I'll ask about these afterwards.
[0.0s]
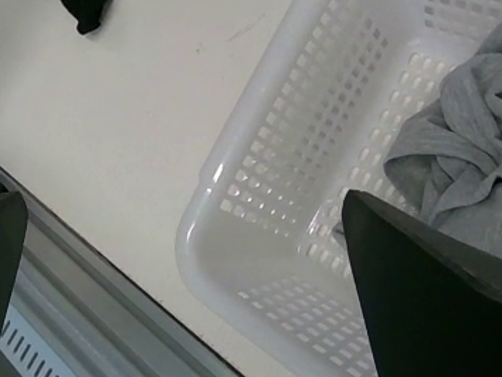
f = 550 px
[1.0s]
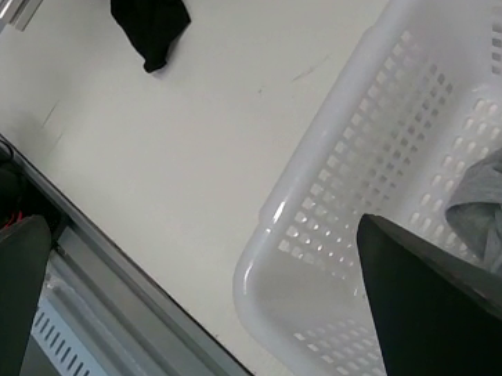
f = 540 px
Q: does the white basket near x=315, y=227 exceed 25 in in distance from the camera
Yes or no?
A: no
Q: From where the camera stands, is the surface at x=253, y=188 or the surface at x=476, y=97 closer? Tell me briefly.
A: The surface at x=476, y=97 is closer to the camera.
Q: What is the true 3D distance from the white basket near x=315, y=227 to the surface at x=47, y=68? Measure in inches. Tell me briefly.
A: Looks like 18.7 in.
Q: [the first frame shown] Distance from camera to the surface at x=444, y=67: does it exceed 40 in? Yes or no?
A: no
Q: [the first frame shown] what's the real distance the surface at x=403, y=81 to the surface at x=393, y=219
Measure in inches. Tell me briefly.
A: Just about 12.3 in.
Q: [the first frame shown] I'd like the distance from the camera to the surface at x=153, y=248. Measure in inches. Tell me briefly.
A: Approximately 18.4 in.
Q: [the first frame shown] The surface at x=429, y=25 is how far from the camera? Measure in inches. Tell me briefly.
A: The depth is 15.5 in.
